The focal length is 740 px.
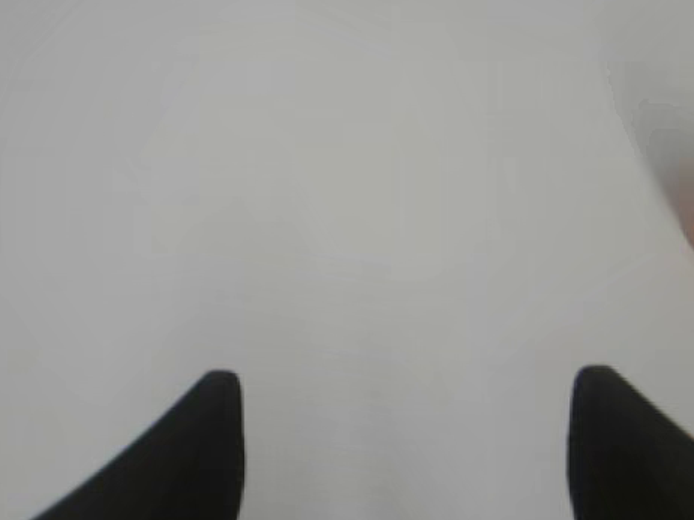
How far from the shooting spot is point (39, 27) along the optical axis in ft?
1.952

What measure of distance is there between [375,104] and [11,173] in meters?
0.250

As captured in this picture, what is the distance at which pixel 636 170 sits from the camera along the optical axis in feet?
1.558

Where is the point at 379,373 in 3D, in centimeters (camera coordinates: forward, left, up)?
(39.5, -1.8, -6.0)

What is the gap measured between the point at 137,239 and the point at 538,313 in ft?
0.808

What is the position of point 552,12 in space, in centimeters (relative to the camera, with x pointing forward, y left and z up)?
(57.9, -16.7, 20.1)

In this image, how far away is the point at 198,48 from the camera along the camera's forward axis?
57.2cm

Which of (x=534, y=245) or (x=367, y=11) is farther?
(x=367, y=11)

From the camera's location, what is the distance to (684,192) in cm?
46.0

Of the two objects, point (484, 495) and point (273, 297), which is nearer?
point (484, 495)

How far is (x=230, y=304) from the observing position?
0.429 metres

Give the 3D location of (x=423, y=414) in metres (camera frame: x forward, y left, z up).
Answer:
(0.380, -0.039, -0.078)

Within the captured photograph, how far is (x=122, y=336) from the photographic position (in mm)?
422

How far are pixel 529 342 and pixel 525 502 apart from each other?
8.6 centimetres

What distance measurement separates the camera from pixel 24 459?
0.382 metres

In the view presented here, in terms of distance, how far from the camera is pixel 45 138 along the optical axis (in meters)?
0.524

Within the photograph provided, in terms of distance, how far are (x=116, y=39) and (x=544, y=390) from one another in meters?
0.421

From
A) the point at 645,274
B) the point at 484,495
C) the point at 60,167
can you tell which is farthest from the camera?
the point at 60,167

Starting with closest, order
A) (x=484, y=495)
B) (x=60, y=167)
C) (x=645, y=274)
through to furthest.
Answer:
(x=484, y=495), (x=645, y=274), (x=60, y=167)

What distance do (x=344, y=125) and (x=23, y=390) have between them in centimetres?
25.7

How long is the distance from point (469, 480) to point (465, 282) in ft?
0.379

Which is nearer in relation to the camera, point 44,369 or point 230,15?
point 44,369

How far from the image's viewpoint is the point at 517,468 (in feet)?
1.178
